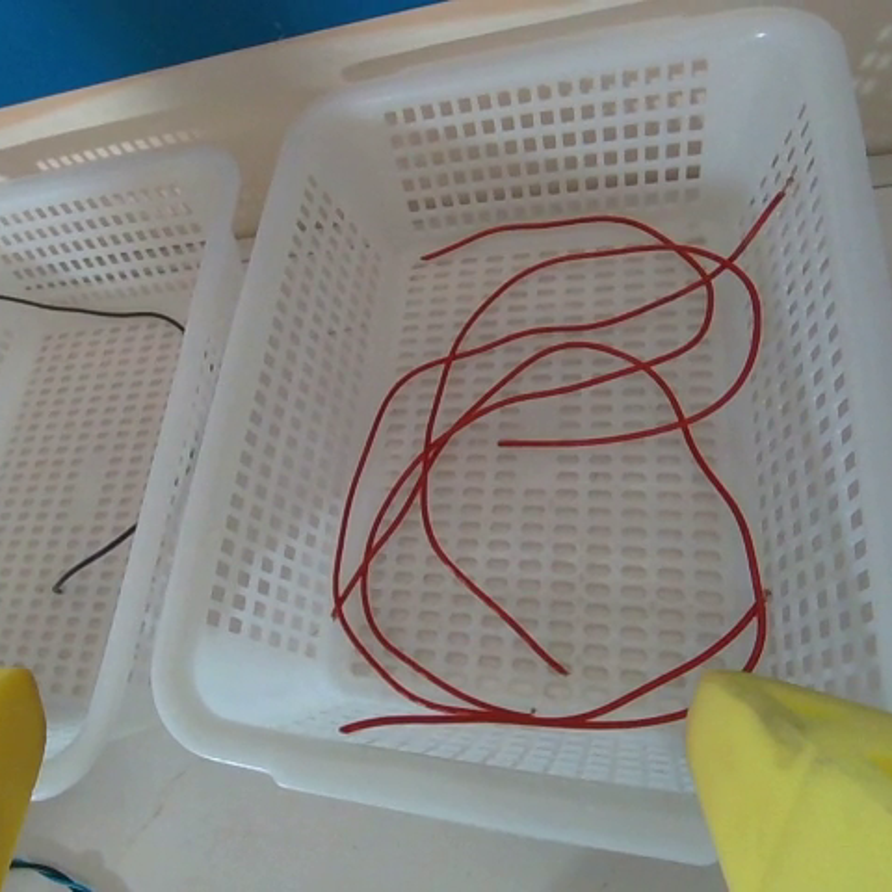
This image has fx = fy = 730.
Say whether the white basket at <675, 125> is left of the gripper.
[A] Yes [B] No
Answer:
[B] No
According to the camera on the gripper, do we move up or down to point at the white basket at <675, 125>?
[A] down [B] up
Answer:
[B] up
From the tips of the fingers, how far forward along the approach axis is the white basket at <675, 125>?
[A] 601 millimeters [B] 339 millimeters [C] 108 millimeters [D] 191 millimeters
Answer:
[B] 339 millimeters
